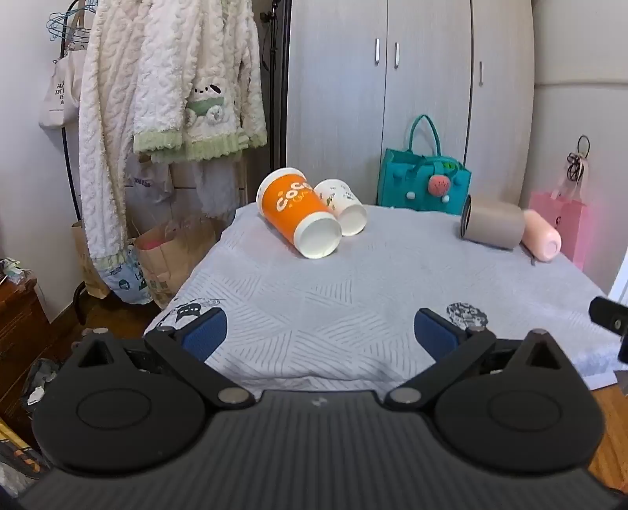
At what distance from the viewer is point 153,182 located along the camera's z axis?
1072 mm

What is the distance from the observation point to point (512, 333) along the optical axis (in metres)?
0.24

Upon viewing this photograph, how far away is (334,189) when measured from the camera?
43.4 centimetres

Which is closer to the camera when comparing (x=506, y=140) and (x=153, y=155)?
(x=153, y=155)

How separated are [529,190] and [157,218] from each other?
1.70 meters

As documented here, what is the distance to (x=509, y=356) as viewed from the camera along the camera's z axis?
0.08m

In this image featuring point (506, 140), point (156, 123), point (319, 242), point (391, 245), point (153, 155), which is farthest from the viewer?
point (506, 140)

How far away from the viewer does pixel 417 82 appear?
88.6 cm

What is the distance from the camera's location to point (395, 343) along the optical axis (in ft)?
0.75

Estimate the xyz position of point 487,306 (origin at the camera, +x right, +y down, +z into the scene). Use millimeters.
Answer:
(186, 69, 277)

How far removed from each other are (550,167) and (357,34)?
91.4cm

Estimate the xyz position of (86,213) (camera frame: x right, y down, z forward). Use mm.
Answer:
(-649, -84, 626)

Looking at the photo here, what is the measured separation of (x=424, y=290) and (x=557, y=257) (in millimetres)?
337

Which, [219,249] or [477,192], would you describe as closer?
[219,249]

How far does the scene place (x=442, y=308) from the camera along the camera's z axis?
0.27m

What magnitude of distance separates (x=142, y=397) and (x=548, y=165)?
4.432 ft

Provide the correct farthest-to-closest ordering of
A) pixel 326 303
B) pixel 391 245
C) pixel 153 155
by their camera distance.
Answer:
pixel 153 155 → pixel 391 245 → pixel 326 303

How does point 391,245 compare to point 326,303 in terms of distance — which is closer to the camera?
point 326,303

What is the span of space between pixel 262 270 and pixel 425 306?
0.590 ft

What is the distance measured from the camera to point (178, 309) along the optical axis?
0.821 ft

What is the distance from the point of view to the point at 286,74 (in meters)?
0.87

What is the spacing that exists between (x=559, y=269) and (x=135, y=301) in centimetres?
135.0

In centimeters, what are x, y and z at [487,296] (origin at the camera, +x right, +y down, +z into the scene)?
(19.7, 6.1, 29.5)
